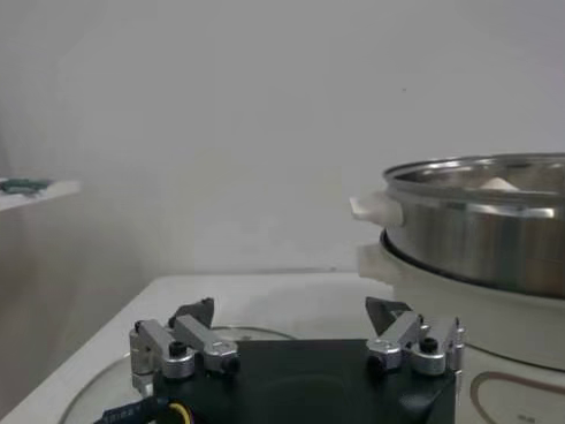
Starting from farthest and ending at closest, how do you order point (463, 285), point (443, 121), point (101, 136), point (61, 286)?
point (61, 286), point (101, 136), point (443, 121), point (463, 285)

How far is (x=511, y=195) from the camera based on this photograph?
0.255 m

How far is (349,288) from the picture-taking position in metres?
0.647

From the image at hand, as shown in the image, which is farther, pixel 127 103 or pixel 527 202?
pixel 127 103

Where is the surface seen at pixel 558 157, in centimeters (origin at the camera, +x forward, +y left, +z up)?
(44.8, -32.3, 6.4)

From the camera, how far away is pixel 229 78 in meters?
0.676

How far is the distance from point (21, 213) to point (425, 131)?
32.02 inches

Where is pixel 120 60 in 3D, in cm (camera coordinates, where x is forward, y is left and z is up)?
(68.7, 30.0, 27.8)

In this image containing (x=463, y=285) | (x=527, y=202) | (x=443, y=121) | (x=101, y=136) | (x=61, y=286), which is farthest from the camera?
(x=61, y=286)

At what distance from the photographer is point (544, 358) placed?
25.9 centimetres

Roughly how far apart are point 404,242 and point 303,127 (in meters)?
0.401

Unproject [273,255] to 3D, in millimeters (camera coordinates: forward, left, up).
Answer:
(739, 19, -84)

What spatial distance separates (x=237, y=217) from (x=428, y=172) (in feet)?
1.264

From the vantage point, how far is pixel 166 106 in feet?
2.288

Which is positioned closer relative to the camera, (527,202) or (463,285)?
(527,202)

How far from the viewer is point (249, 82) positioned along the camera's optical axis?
0.674 metres

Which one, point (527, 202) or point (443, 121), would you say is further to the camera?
point (443, 121)

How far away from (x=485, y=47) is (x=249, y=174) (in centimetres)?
45.0

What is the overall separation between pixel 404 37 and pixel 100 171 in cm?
60.9

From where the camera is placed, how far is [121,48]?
2.238ft

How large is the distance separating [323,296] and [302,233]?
145 millimetres

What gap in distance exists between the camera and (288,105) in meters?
0.676

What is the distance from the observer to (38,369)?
854 millimetres
